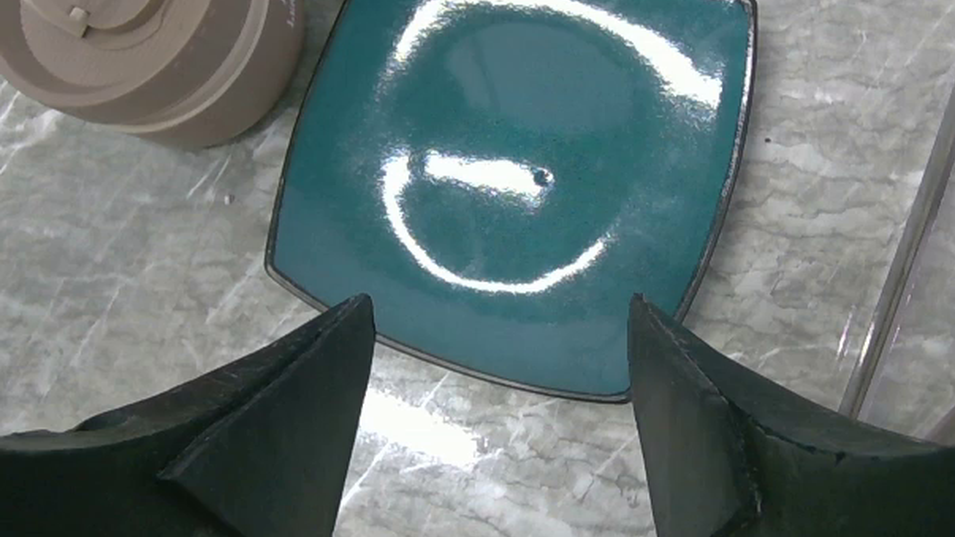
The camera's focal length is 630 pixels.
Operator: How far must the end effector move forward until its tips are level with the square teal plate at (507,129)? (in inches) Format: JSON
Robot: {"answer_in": 4.9}
